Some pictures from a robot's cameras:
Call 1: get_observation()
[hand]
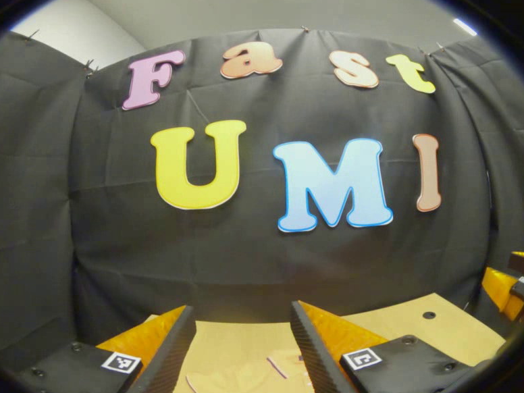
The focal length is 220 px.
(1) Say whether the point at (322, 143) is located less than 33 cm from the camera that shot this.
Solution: no
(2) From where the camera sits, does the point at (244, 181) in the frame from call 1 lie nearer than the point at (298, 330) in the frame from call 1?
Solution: no
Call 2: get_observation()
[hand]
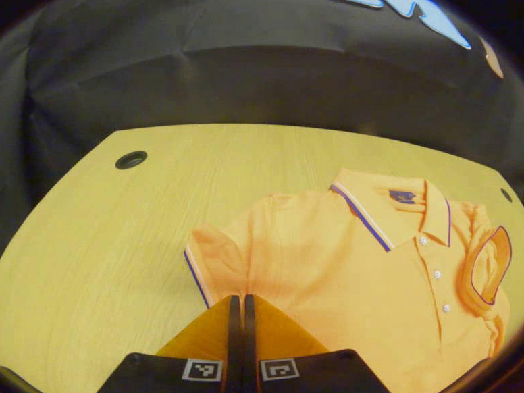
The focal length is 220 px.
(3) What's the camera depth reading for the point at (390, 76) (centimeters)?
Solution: Roughly 32.8 cm from the viewpoint.
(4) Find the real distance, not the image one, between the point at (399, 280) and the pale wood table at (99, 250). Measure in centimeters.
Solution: They're about 30.4 cm apart.
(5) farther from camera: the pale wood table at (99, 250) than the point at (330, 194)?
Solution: no
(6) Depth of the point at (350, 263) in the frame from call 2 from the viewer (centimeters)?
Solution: 17.9 cm.
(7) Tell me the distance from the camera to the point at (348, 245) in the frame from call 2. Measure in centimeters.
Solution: Approximately 19.5 cm.
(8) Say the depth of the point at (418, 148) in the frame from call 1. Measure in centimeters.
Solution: About 69.5 cm.
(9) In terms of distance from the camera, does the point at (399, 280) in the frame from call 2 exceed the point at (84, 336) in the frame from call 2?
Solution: yes
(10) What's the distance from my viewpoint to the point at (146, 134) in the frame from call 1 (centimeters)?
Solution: Estimated at 80.1 cm.
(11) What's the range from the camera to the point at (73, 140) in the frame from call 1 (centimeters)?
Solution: 78.0 cm from the camera.
